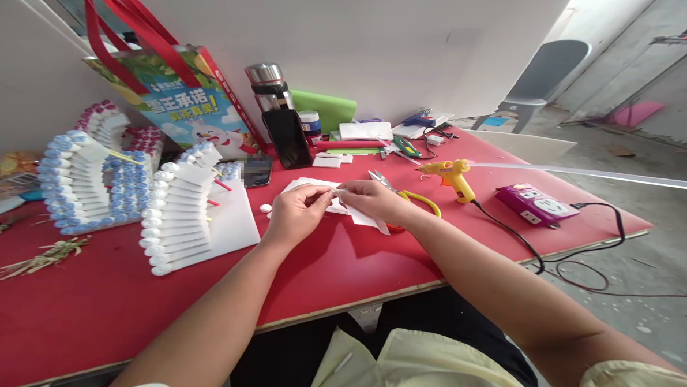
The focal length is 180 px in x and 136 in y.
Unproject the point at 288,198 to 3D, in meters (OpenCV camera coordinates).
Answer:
(-0.069, 0.008, 0.227)

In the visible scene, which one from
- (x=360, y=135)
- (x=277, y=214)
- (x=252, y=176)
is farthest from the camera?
(x=360, y=135)

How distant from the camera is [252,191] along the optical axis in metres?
0.394

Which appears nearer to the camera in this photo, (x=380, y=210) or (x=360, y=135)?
(x=380, y=210)

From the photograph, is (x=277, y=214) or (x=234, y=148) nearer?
(x=277, y=214)

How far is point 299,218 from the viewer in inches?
8.82

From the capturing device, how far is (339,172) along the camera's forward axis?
0.441 meters

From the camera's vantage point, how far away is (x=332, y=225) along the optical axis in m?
0.320

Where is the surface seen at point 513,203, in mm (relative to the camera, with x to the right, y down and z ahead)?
(302, 24, 312)

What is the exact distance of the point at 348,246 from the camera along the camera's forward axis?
28.4cm

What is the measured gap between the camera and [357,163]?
1.535ft

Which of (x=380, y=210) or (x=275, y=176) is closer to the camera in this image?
(x=380, y=210)

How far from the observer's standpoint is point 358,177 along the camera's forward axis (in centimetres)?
41.2

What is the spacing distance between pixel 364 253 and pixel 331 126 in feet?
1.699

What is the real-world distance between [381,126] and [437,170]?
0.975ft

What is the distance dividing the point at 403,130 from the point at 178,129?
572 mm

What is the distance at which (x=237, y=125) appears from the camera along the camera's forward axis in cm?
41.8

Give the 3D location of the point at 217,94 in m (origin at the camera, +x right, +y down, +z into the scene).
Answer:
(-0.245, -0.253, 0.355)

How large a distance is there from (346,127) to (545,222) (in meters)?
0.518

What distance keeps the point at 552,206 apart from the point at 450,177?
0.165m

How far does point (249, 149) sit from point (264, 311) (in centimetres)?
45.6

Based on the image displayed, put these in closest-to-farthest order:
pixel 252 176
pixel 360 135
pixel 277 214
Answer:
pixel 277 214
pixel 252 176
pixel 360 135

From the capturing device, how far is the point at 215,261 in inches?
11.43
